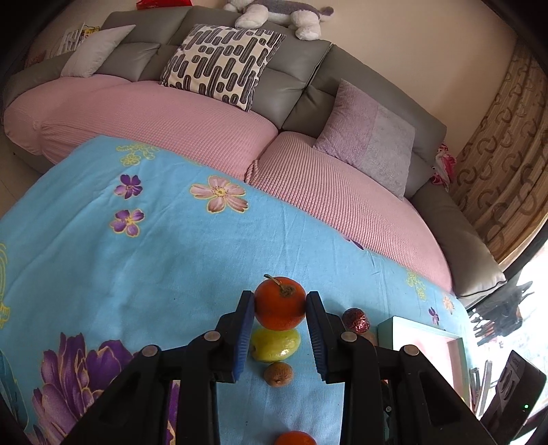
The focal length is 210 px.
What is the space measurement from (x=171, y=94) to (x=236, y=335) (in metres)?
0.726

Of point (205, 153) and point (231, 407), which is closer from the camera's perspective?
point (231, 407)

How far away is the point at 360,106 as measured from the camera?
2.055ft

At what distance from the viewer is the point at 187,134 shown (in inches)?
15.18

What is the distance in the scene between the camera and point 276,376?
0.158m

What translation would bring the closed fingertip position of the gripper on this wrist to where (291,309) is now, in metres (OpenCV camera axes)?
(0.008, 0.003, -0.019)

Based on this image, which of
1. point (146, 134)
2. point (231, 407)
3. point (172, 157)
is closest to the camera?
point (231, 407)

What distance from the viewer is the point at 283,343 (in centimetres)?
17.3

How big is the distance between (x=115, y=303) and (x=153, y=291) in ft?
0.135

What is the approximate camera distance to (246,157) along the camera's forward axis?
466 millimetres

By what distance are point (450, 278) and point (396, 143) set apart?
0.538 m

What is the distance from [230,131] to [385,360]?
550 millimetres

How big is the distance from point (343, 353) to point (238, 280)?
6.70 inches

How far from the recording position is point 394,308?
1.010ft

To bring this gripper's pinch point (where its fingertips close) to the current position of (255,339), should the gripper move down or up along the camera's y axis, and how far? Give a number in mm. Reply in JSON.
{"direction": "down", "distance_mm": 52}

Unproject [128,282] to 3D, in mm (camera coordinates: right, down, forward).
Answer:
(-143, 39, 163)

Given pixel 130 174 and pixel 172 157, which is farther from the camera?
pixel 172 157

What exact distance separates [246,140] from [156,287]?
453mm

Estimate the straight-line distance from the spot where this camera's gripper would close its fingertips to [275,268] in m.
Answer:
0.128

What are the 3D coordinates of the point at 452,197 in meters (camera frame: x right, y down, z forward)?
(1.180, -0.298, 1.036)

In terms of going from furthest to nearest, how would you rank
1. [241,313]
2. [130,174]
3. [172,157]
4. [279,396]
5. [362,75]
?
[362,75]
[172,157]
[130,174]
[279,396]
[241,313]

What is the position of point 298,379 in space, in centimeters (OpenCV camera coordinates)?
(2.1, 13.9, 17.9)

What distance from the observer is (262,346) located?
0.547 feet

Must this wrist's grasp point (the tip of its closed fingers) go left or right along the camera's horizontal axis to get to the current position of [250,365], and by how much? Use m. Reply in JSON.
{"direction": "left", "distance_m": 0.025}

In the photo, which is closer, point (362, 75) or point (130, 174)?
point (130, 174)

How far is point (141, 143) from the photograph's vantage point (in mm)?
292

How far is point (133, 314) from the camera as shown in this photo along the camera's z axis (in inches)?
5.84
